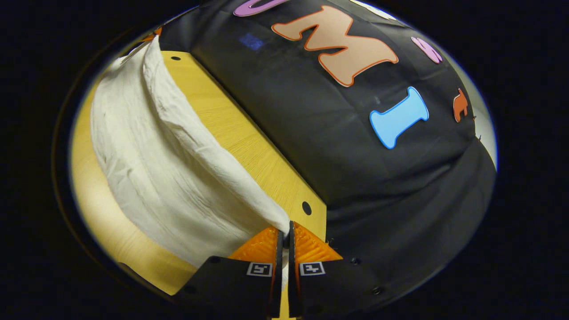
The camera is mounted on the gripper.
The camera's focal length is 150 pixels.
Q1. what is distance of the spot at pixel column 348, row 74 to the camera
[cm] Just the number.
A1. 33.5

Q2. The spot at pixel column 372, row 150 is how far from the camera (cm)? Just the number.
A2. 45.7

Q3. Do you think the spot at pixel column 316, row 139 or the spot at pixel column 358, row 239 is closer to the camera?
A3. spot at pixel column 316, row 139

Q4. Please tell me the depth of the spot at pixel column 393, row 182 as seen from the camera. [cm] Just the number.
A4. 49.0

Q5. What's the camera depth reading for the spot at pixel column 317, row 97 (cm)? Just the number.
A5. 41.6

